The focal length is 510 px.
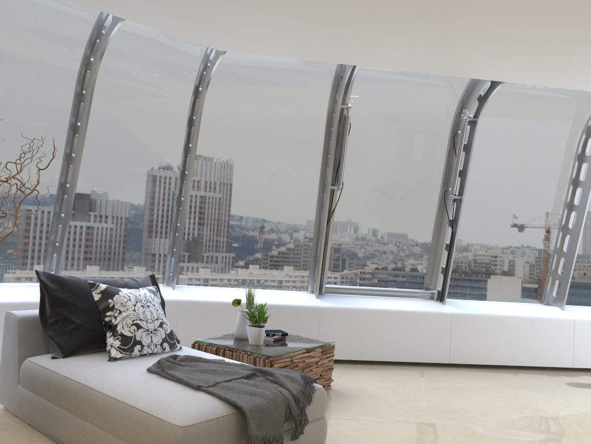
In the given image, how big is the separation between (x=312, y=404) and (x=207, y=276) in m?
3.18

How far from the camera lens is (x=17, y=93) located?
14.8 feet

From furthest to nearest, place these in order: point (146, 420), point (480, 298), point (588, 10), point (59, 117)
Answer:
1. point (480, 298)
2. point (59, 117)
3. point (588, 10)
4. point (146, 420)

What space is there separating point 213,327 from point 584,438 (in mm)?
3521

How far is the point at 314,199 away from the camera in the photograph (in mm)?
5931

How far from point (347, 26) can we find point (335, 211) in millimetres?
2608

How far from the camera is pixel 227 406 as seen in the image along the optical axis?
2656 millimetres

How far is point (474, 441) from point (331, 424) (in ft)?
3.28

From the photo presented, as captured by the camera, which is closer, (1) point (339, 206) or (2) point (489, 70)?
(2) point (489, 70)

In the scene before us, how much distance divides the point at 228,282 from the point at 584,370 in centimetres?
445

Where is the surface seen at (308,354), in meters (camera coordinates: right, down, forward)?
(0.11, 1.12, 4.34)

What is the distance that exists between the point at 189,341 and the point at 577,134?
5074mm

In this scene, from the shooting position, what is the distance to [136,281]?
4.07 m

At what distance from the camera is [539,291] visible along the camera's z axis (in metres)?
6.55

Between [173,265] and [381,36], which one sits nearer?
[381,36]

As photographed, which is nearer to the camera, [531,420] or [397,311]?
[531,420]

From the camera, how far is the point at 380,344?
5.76m

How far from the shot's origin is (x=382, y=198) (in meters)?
6.02

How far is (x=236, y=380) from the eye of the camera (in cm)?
295

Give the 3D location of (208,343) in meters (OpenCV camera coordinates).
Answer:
(-0.75, 1.04, 4.38)

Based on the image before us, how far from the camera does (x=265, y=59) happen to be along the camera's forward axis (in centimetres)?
523

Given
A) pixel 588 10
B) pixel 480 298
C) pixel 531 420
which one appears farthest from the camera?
pixel 480 298

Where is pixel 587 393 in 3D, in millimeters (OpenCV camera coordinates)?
(2919, 1709, 5111)
